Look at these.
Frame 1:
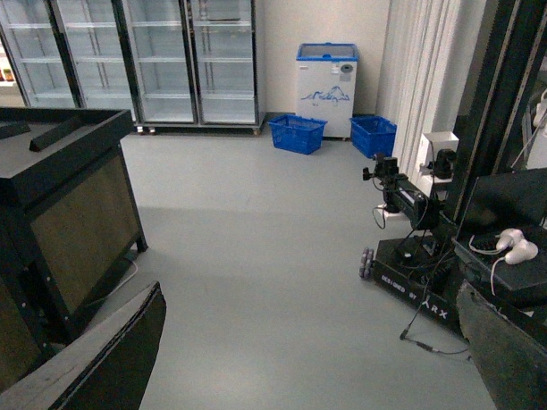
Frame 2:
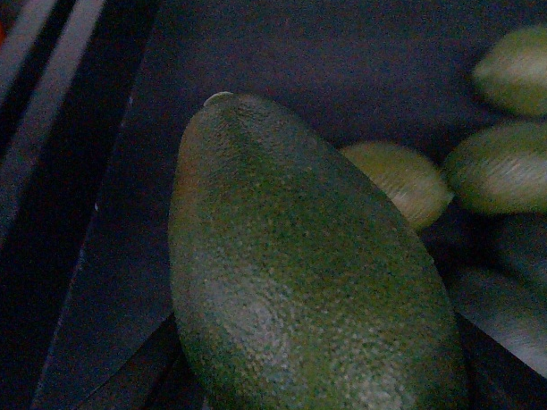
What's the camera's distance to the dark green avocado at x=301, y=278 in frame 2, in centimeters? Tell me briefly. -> Maybe 5.8 cm.
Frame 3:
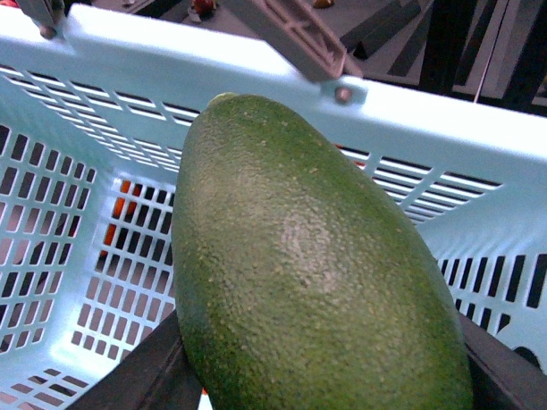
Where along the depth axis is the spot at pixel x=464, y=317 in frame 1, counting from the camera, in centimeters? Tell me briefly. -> 9.6 cm or so.
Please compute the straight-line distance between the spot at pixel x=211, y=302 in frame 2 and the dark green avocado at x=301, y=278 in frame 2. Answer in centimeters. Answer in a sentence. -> I get 1.7 cm.
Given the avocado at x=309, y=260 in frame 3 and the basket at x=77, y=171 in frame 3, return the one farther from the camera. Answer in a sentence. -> The basket is further away.
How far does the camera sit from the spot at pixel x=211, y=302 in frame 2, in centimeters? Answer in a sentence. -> I'd say 6.3 cm.
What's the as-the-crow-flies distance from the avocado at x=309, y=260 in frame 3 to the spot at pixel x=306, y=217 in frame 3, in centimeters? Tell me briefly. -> 0.8 cm or so.
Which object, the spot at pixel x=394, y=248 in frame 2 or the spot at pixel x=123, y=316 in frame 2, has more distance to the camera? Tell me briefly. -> Looks like the spot at pixel x=123, y=316 in frame 2.
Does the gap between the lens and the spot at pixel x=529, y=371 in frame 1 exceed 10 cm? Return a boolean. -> false
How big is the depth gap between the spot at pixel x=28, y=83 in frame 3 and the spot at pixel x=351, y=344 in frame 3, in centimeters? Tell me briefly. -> Roughly 16.3 cm farther from the camera.
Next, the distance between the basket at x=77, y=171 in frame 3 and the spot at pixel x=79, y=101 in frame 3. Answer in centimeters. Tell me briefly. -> Close to 13.6 cm.
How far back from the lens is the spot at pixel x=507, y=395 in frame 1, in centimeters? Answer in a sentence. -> I'd say 8.0 cm.
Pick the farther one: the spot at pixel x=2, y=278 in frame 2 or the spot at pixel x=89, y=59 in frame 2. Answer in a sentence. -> The farther one is the spot at pixel x=89, y=59 in frame 2.
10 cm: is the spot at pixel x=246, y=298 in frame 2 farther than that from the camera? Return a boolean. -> false
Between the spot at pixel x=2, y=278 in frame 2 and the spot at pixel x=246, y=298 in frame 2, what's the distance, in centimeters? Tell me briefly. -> Estimated: 22.3 cm.
